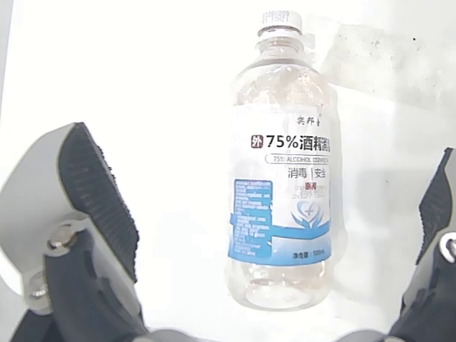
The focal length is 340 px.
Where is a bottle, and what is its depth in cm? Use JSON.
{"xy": [279, 251], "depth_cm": 18.4}
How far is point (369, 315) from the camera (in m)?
0.234
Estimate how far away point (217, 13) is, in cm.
27.1
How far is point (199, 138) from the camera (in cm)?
27.0
